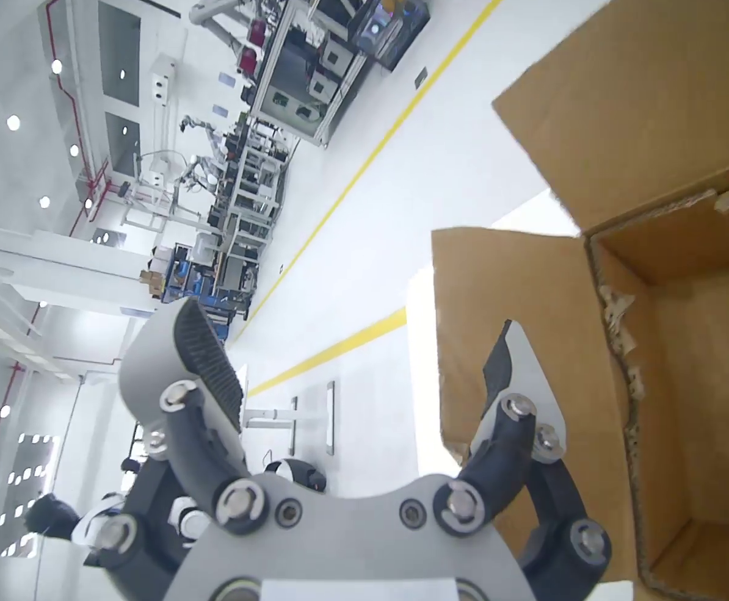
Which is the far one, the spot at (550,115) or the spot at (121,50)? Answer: The spot at (121,50)
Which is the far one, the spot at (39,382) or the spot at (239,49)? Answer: The spot at (39,382)
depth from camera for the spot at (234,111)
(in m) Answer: 5.92 metres
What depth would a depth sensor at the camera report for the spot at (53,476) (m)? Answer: 5.30 metres
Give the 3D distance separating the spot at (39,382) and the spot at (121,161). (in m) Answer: 5.37 metres
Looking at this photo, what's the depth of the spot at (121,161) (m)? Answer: 6.40 metres
